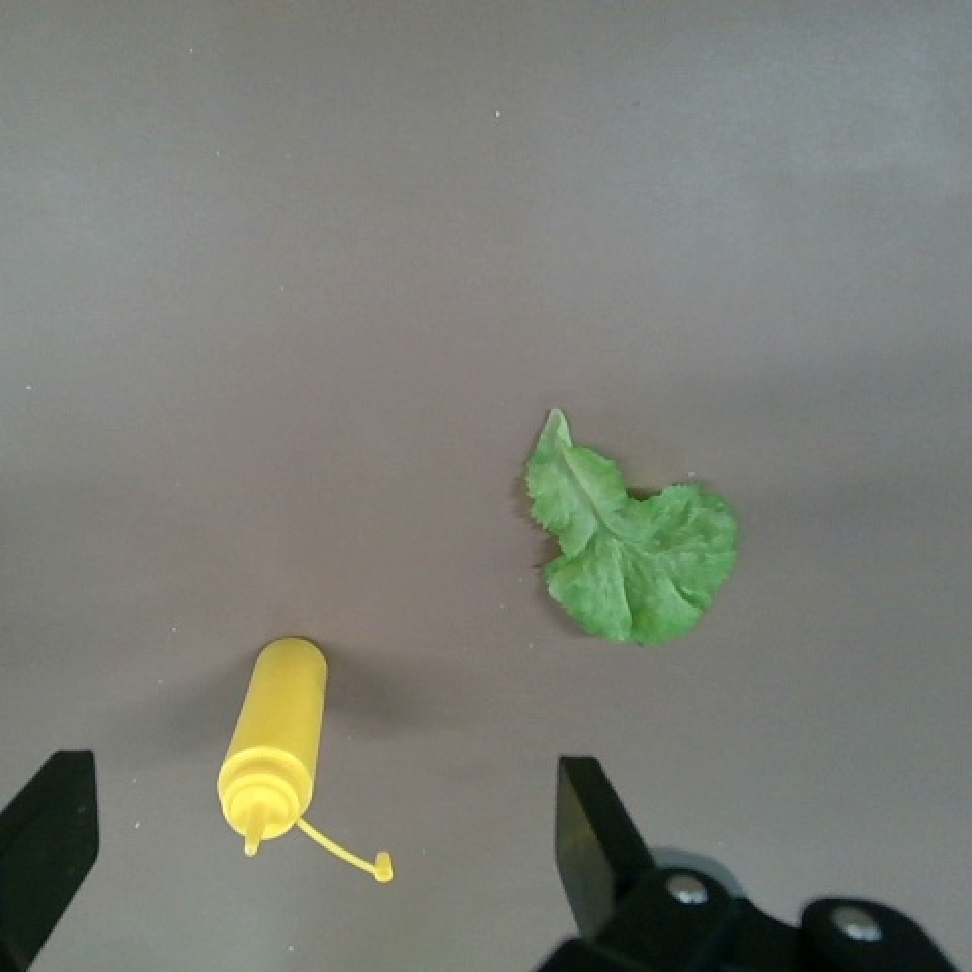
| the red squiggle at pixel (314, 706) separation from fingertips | Red squiggle not found |
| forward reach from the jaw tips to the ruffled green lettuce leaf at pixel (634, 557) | 12.8 inches |
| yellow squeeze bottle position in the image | (276, 740) |
